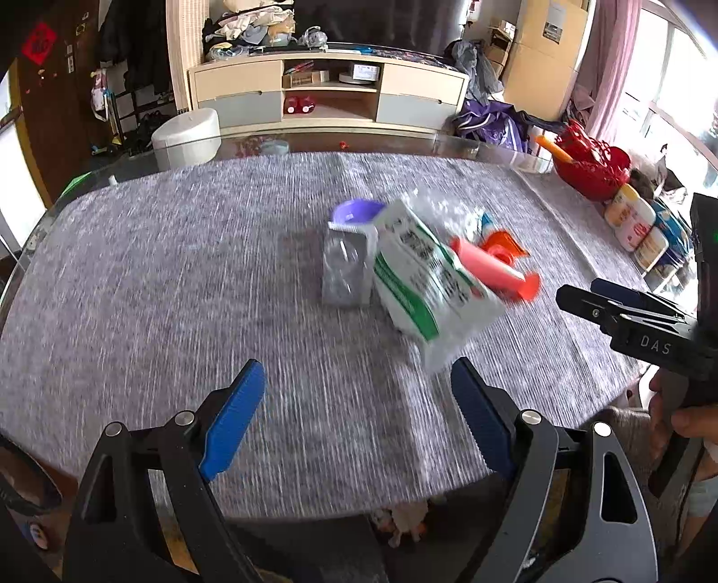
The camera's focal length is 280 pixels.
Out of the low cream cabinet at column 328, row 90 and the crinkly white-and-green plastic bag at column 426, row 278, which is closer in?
The crinkly white-and-green plastic bag.
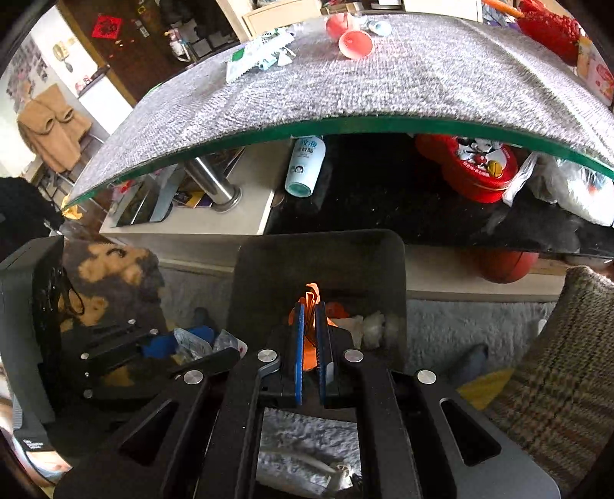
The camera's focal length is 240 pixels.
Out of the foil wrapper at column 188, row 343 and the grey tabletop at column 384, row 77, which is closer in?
The grey tabletop.
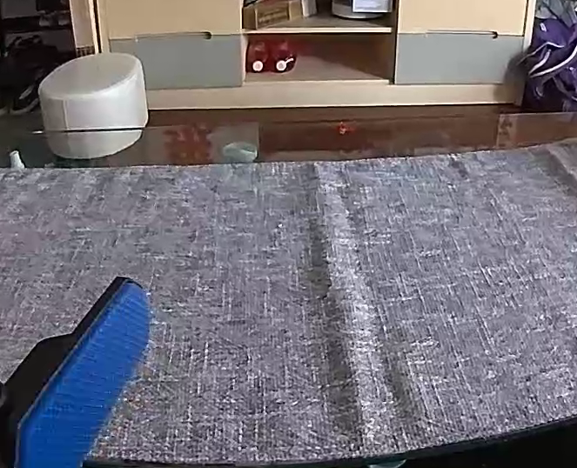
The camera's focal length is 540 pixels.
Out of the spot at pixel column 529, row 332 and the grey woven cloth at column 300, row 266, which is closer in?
The spot at pixel column 529, row 332.
